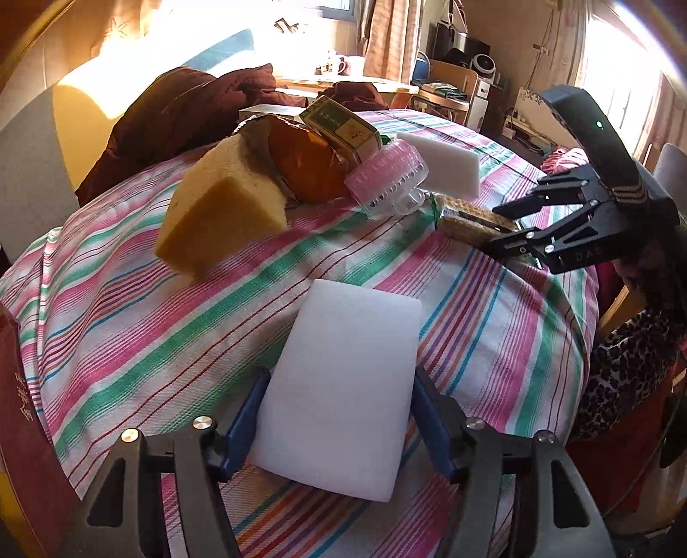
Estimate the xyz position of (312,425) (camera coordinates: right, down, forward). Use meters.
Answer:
(-0.009, 0.047, 0.090)

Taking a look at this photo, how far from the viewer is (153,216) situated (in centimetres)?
19.0

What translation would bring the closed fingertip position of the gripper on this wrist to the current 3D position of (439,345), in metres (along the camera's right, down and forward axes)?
(0.055, -0.010, 0.003)

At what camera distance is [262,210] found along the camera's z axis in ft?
0.449

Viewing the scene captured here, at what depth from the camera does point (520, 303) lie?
15.5cm

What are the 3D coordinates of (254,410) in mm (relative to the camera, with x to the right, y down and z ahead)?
(-31, 41, 89)

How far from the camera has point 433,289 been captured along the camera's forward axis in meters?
0.159

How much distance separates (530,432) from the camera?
100mm

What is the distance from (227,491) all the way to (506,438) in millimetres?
108

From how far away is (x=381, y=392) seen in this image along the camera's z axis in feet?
0.320

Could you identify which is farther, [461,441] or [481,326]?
[481,326]

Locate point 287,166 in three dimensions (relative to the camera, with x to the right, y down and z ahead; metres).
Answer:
(-0.035, -0.091, 0.162)

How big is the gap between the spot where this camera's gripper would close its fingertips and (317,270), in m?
0.064

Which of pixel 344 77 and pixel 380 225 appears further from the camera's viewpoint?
pixel 344 77

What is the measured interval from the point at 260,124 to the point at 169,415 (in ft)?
0.575

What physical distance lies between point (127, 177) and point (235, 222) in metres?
0.320

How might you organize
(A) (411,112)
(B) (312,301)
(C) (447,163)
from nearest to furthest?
(B) (312,301)
(C) (447,163)
(A) (411,112)

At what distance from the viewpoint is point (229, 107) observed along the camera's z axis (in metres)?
0.265

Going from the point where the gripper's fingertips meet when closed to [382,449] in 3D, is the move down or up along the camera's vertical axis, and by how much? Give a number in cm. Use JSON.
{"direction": "down", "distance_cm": 2.0}

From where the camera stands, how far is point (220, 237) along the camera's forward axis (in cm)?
13.7

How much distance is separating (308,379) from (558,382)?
15.6 cm

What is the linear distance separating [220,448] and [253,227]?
117 millimetres

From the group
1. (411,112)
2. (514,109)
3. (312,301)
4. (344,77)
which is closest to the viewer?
(312,301)

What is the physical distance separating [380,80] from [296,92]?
59.1 cm

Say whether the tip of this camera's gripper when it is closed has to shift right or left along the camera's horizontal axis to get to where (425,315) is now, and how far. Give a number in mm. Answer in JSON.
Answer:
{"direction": "right", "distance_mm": 50}

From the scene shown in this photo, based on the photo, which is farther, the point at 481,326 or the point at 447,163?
the point at 447,163

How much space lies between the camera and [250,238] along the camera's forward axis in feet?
0.488
